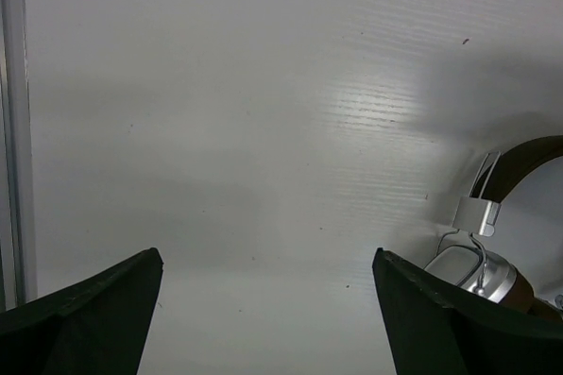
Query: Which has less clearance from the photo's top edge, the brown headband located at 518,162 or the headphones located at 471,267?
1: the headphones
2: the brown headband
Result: 2
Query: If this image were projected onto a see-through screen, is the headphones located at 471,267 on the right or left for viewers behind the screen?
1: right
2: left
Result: 2
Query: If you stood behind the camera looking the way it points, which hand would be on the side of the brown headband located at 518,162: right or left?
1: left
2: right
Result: 2
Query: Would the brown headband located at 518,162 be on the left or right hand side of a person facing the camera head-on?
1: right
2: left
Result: 2
